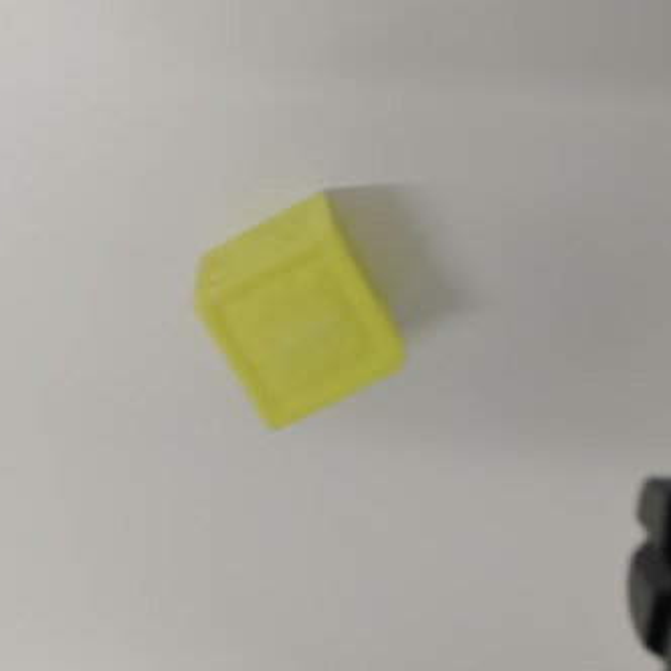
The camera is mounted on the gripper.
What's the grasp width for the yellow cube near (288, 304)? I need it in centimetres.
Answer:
5.3 centimetres
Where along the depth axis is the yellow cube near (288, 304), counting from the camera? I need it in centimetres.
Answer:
33.6 centimetres
